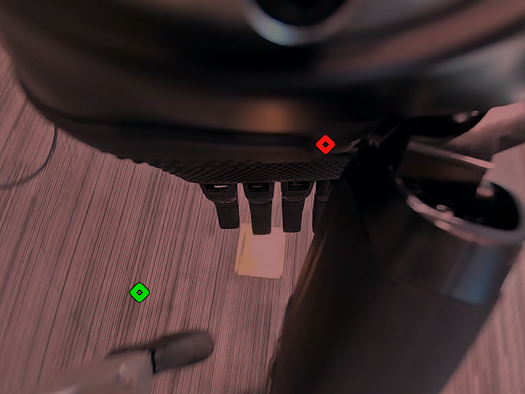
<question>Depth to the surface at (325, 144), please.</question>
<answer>2.6 inches</answer>
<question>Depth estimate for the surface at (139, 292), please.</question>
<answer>20.6 inches</answer>
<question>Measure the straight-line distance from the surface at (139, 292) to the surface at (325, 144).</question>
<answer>22.8 inches</answer>
